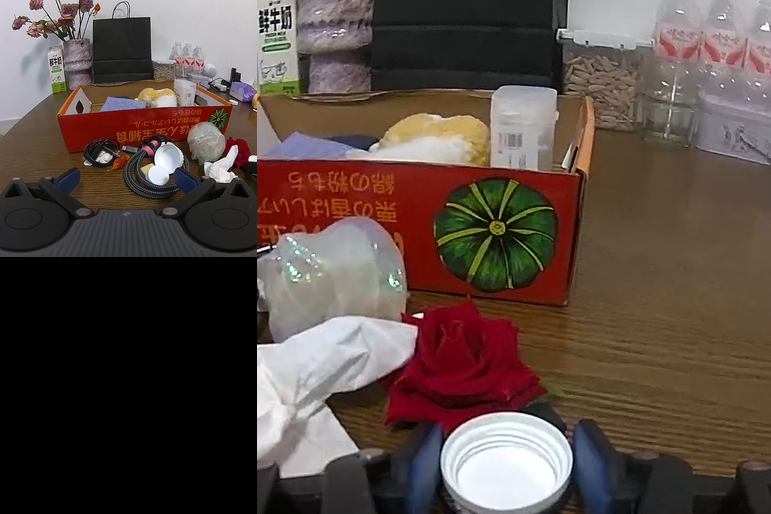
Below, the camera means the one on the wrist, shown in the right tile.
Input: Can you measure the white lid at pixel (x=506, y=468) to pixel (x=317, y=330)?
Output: 83 millimetres
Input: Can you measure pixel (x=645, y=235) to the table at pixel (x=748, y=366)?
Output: 146 millimetres
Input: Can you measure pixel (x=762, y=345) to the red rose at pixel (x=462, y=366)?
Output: 163 millimetres
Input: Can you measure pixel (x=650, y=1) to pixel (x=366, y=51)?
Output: 423 millimetres
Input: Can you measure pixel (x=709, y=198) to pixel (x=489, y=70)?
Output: 352 millimetres
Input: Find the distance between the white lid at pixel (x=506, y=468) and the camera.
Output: 143 millimetres
